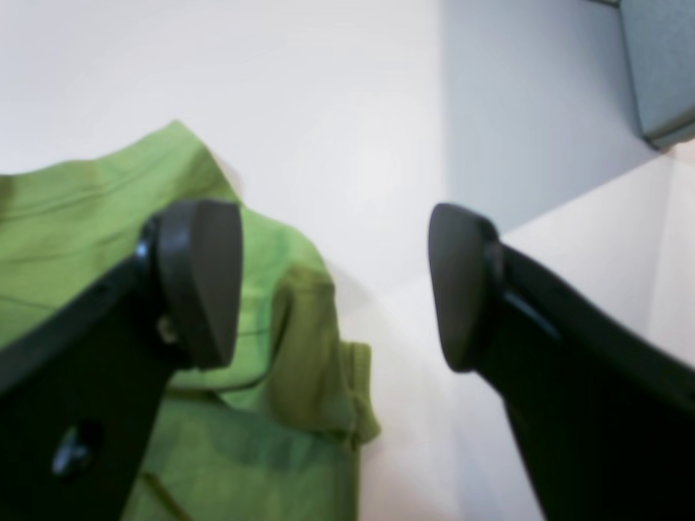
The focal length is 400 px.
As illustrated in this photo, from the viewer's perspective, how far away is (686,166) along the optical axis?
253mm

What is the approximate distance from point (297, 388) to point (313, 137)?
0.118 m

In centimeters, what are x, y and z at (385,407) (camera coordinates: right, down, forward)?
(1.6, 6.2, 17.0)

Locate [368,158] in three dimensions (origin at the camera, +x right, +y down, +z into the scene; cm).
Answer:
(1.0, -5.1, 19.9)

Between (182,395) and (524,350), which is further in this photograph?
(182,395)

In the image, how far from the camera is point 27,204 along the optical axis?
15.5 cm

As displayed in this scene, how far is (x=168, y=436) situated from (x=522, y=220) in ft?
0.632

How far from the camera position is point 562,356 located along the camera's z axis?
0.214 ft

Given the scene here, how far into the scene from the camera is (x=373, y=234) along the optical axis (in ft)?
0.620

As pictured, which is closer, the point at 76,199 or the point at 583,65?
the point at 76,199

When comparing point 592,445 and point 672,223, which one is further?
point 672,223

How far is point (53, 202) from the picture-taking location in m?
0.157

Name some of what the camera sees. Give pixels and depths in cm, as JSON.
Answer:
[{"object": "T-shirt", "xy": [15, 245], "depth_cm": 15.0}]

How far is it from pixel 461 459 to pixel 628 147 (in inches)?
8.24

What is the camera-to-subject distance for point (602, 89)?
252 mm

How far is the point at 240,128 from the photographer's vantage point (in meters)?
0.186

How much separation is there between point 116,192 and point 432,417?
16.6 cm

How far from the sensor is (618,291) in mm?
215
